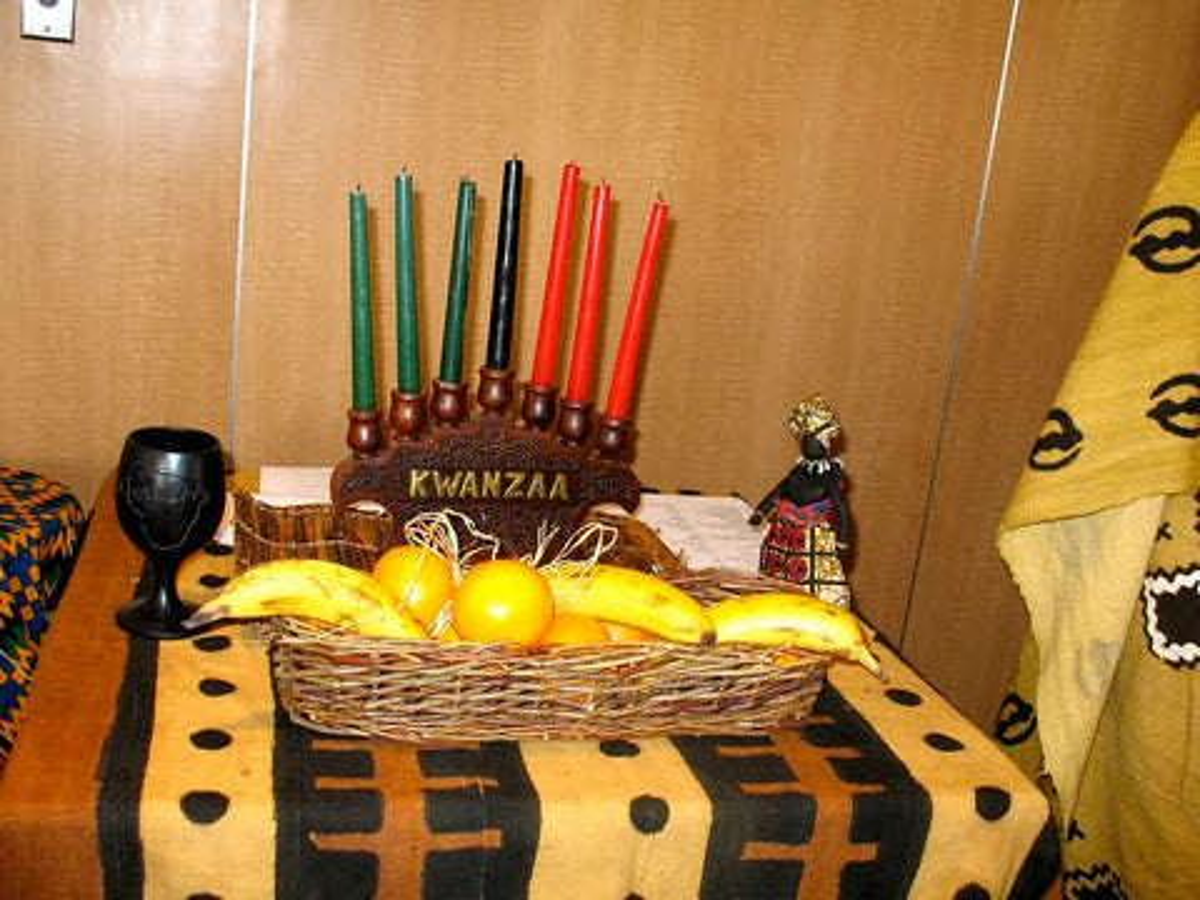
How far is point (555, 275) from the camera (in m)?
0.927
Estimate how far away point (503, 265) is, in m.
0.908
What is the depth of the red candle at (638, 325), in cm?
95.4
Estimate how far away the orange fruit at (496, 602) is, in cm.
75.0
